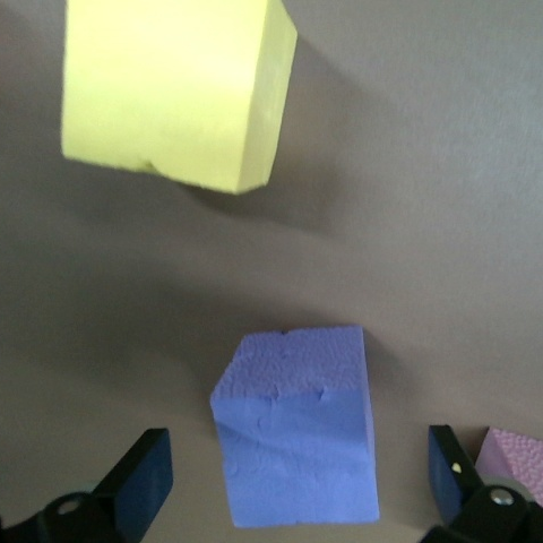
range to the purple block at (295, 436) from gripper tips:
0.5 in
